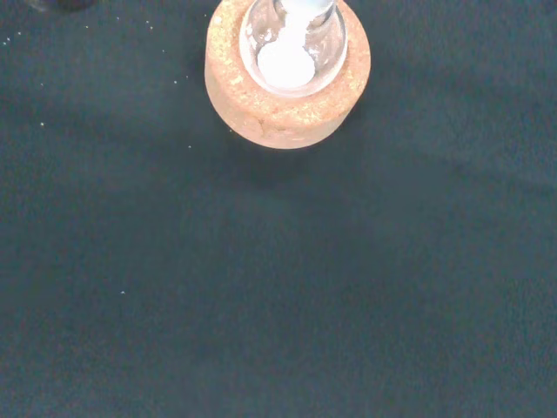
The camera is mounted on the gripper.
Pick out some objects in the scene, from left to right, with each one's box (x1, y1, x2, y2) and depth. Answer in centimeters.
- glass flask: [239, 0, 347, 98], 23.8 cm
- white powder: [258, 13, 316, 90], 24.2 cm

